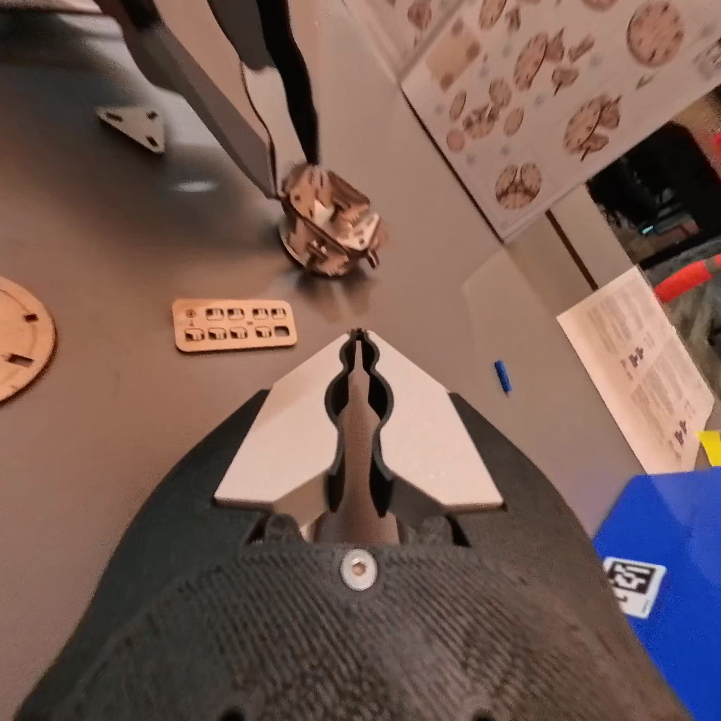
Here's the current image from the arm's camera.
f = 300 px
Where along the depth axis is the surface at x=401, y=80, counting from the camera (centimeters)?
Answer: 28.9cm.
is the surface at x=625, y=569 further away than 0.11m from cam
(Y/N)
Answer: Y.
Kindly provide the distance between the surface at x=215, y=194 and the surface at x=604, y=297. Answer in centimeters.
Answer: 41.8cm.
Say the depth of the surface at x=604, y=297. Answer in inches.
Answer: 14.2in.
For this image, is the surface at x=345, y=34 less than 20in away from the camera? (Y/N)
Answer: Y.
